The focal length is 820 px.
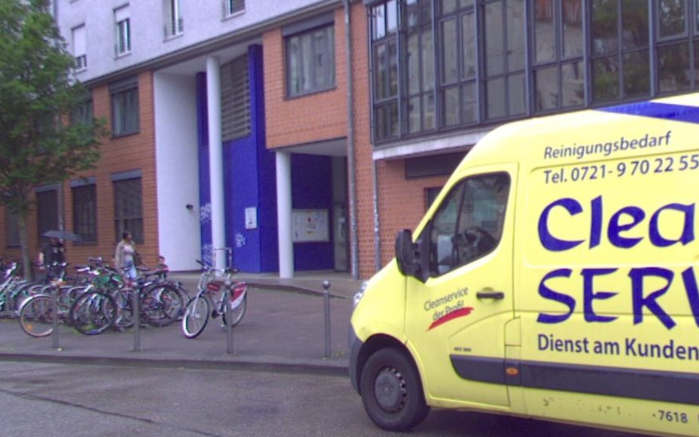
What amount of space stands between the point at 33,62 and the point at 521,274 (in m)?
23.9

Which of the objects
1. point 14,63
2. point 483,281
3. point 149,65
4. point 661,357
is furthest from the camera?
point 149,65

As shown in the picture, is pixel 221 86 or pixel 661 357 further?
pixel 221 86

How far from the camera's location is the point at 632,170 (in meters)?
5.02

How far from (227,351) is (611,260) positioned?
23.5 ft

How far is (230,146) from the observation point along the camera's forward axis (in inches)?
1062

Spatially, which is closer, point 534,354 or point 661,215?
point 661,215

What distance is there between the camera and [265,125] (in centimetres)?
2452

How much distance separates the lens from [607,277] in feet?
16.6

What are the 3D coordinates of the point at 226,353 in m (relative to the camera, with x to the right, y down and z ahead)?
(-1.68, 1.85, 11.96)

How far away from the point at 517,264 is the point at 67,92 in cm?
2679

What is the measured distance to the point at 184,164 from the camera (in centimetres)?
3024

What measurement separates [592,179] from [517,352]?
1.29 meters

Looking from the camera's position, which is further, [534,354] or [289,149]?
[289,149]

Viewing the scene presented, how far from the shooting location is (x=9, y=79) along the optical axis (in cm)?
2724

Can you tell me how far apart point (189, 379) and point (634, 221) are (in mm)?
7306

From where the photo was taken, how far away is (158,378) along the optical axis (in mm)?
11028

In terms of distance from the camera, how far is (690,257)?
15.1 ft

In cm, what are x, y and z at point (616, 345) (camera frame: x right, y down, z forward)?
(170, 79, 499)

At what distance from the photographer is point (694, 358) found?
455 centimetres

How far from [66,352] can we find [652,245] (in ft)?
33.5

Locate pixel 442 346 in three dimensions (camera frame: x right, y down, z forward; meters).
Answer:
(0.71, 0.94, 6.13)

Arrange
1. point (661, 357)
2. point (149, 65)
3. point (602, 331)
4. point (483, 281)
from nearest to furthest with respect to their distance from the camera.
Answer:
point (661, 357) → point (602, 331) → point (483, 281) → point (149, 65)
